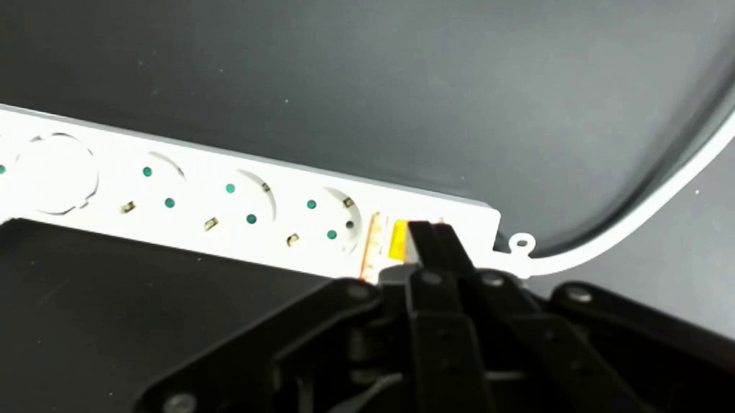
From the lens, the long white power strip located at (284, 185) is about 26.9 centimetres away.
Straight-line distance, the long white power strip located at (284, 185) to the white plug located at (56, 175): 10.8 centimetres.
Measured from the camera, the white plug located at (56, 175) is 24.5 centimetres away.
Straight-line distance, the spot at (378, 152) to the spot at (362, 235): 5.0 centimetres.
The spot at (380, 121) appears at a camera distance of 29.1 centimetres.
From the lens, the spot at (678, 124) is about 30.5 centimetres away.
